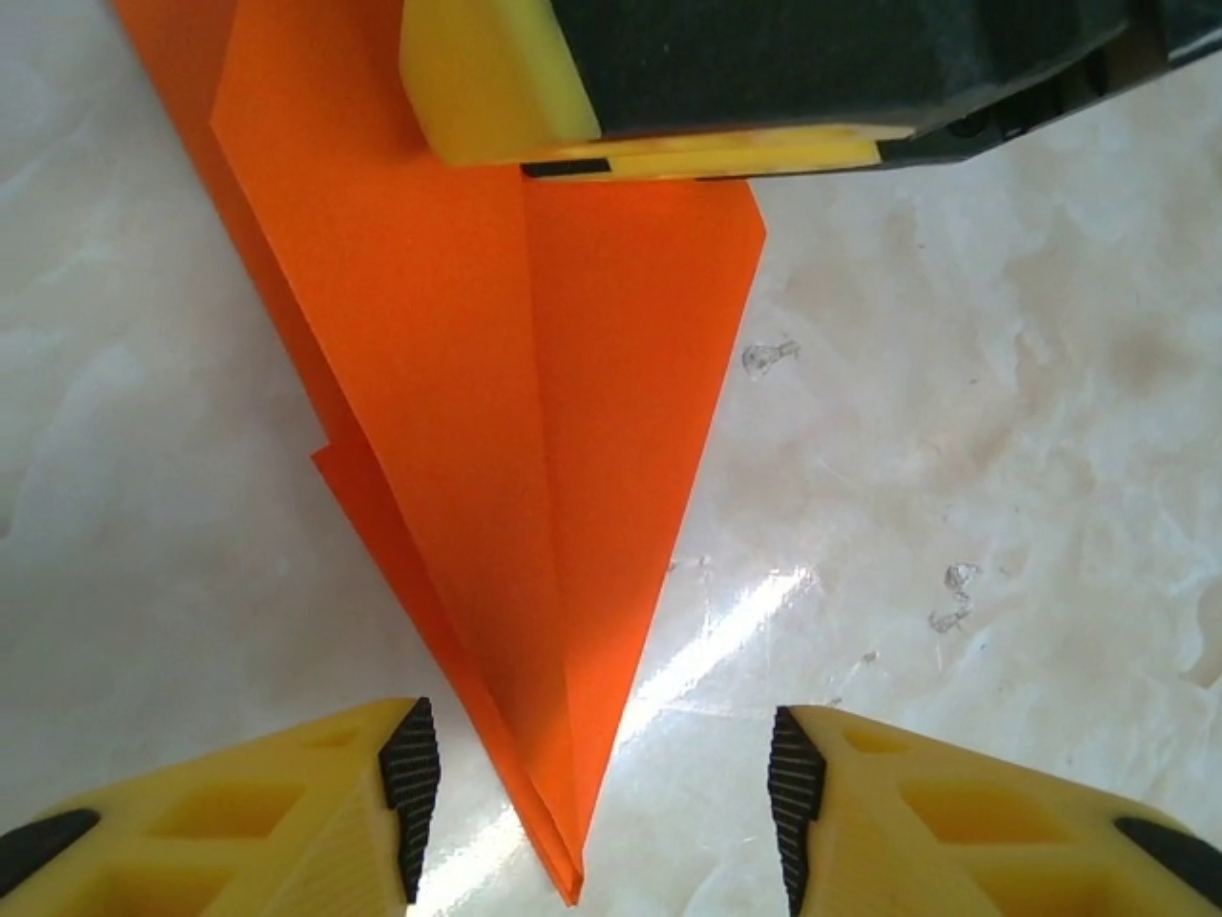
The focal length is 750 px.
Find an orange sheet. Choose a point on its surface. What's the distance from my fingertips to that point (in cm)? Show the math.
Where the fingertips would meet: at (604, 739), depth ≈ 9.4 cm
Orange sheet: at (506, 344), depth ≈ 13.2 cm
Forward = object depth - fingertip depth = 13.2 - 9.4 = 3.8 cm
Right of the fingertips ≈ -1.7 cm
Down from the fingertips ≈ -5.5 cm
Total distance = √(forward² + right² + down²) = √(3.8² + (-1.7)² + (-5.5)²) = 6.9 cm
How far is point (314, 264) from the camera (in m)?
0.12
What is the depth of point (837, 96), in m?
0.07
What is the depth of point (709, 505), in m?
0.15
